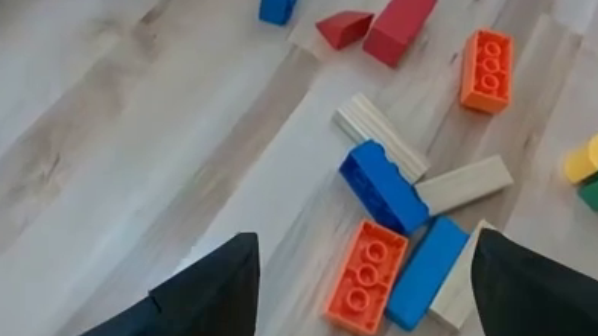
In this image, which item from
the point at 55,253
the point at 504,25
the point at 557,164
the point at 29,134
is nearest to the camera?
the point at 55,253

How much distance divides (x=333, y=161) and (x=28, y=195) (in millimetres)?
198

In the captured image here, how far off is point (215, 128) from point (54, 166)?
0.105 m

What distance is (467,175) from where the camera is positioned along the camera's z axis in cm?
35.1

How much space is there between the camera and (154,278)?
0.303 m

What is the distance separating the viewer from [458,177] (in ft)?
1.146

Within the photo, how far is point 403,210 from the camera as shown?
313 mm

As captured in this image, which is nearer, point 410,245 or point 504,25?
point 410,245

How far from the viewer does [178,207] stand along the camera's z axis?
32.2 cm

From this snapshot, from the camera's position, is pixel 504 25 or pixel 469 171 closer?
pixel 469 171

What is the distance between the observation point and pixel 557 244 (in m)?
0.357

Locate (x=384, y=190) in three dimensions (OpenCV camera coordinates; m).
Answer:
(0.055, 0.015, 0.315)

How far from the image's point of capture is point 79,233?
0.306 meters

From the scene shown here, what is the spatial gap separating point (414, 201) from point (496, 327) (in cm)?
22.9

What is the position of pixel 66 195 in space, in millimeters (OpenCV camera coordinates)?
(-145, 17, 313)

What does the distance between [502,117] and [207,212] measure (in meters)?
0.245

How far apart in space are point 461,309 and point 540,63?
9.43 inches

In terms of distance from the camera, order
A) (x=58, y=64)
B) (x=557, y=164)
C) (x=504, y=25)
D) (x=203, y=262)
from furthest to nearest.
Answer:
1. (x=504, y=25)
2. (x=557, y=164)
3. (x=58, y=64)
4. (x=203, y=262)

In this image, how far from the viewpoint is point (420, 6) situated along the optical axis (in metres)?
0.384

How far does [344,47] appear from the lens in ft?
1.292

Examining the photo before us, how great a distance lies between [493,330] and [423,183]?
25.6cm

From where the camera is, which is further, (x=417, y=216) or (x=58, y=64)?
(x=58, y=64)

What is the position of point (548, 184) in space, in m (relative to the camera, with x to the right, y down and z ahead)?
(0.195, 0.013, 0.376)
